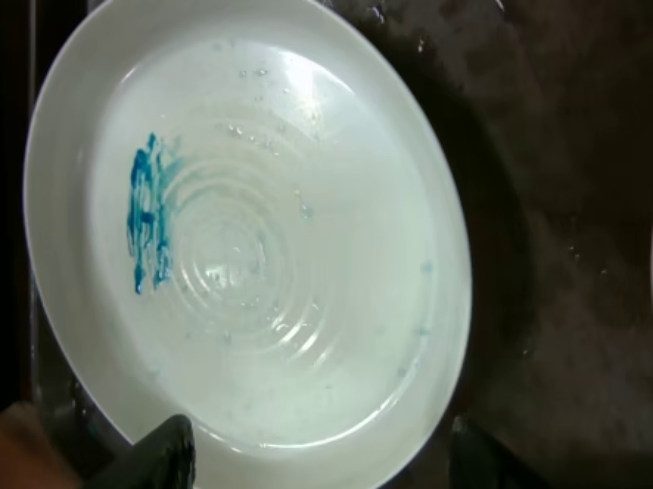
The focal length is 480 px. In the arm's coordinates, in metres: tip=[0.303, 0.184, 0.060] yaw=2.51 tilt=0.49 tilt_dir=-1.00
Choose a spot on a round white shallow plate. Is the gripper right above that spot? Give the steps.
Round white shallow plate: at (248, 233)
Spot straight below the gripper: (411, 329)
Gap right in the image ≈ -0.062 m
Gap up in the image ≈ 0.024 m
Image right, in the arm's axes = (cos(yaw), sin(yaw)) = (cos(2.51), sin(2.51)) = (-0.807, 0.590)
Image up, in the arm's axes = (-sin(yaw), cos(yaw)) = (-0.590, -0.807)
Move = gap right × image right + gap up × image up = -0.062 × (-0.807, 0.590) + 0.024 × (-0.590, -0.807) = (0.036, -0.056) m
Target = tip + move = (0.303, 0.184) + (0.036, -0.056) = (0.339, 0.128) m
Distance to move = √(0.036² + (-0.056)²) = 0.067 m
Lined up (within 0.02 m)? 0.067 ≥ 0.02, so no
